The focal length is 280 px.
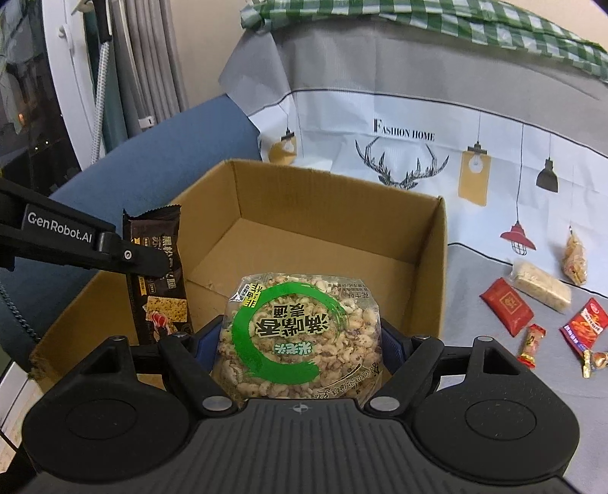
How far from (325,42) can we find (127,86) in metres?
0.53

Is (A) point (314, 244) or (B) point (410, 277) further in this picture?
(A) point (314, 244)

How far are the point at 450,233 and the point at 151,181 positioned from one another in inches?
17.14

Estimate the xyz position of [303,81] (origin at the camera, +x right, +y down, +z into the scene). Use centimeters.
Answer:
(0.4, -34.3, 49.2)

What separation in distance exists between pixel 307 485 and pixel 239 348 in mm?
78

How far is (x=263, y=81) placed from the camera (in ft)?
1.59

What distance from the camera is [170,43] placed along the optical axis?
26.36 inches

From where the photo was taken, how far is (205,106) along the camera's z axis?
18.79 inches

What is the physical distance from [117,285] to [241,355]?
0.19 m

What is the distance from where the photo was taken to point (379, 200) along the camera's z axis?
1.010 feet

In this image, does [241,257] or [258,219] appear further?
[258,219]

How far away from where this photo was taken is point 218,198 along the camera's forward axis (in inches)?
13.94

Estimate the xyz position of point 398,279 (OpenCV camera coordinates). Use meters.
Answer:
(0.113, 0.029, 0.321)

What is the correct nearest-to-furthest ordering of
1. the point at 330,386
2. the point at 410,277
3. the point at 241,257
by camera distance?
the point at 330,386 → the point at 410,277 → the point at 241,257

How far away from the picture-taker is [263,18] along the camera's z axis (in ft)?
1.36

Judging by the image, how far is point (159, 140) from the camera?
0.36m

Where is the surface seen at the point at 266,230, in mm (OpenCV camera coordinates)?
(-49, -33, 393)

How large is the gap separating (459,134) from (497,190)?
12.7cm

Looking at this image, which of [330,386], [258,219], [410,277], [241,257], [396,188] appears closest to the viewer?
[330,386]

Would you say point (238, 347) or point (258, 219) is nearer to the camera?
point (238, 347)

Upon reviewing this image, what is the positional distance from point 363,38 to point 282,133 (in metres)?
0.26

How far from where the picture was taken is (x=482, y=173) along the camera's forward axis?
1.445ft

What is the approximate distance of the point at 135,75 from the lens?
54.0cm
